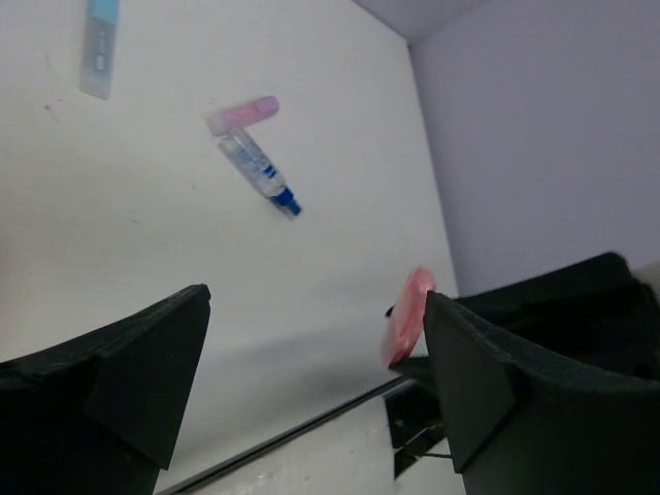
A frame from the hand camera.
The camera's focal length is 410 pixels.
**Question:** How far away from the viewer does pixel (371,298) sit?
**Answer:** Looks like 627 mm.

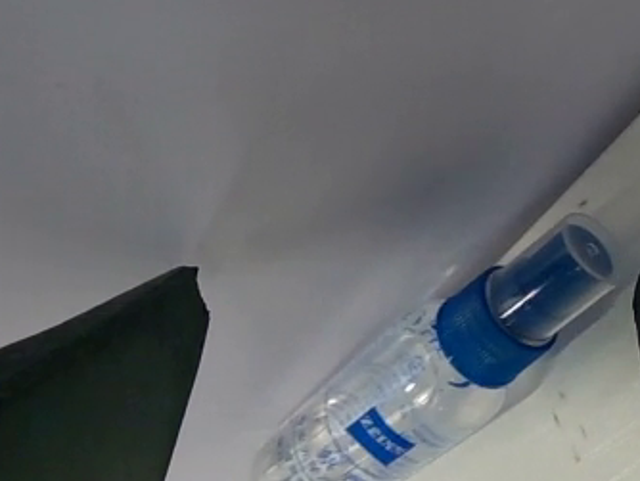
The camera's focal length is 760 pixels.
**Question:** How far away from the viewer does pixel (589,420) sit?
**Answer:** Looks like 157 mm.

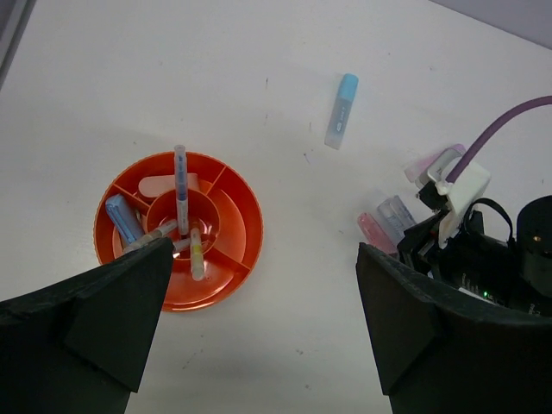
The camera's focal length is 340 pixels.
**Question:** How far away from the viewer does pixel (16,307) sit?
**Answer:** Looks like 71 mm.

